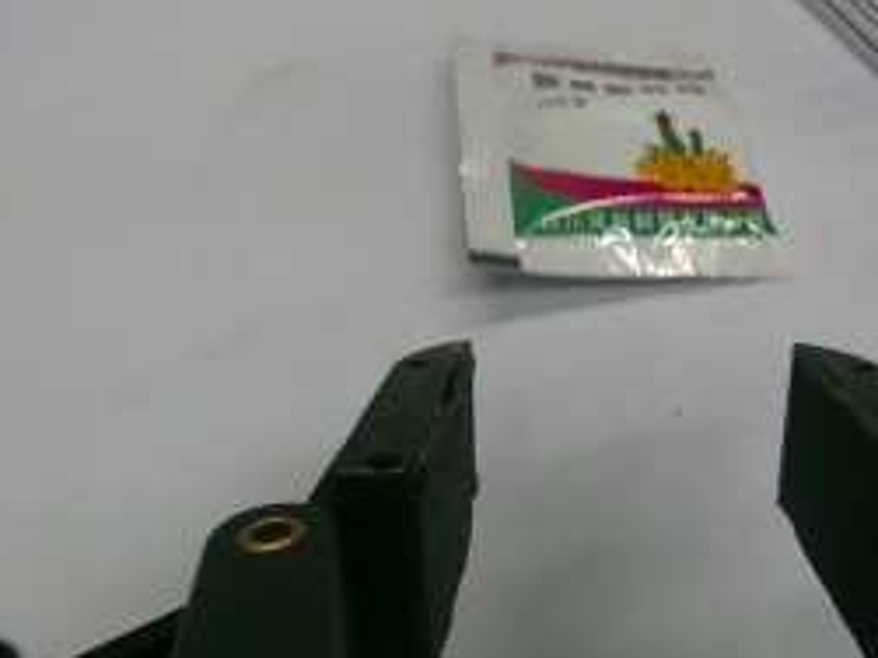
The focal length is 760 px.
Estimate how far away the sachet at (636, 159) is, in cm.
18.3
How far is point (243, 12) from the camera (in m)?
0.212
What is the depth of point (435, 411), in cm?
8.3
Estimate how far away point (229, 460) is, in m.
0.136
